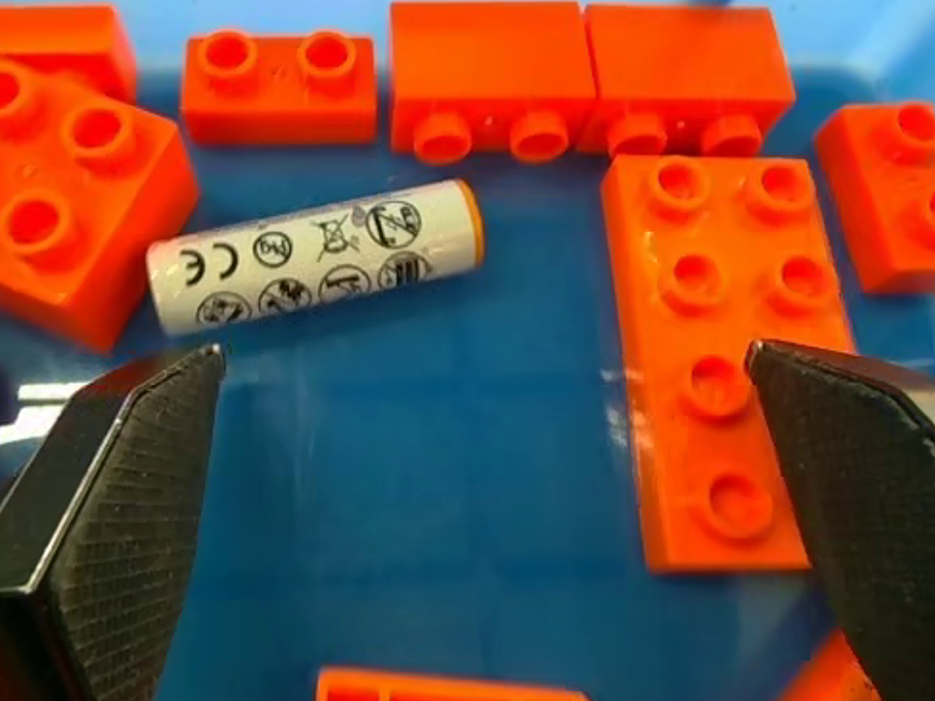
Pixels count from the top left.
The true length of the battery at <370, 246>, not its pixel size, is 4.8 cm.
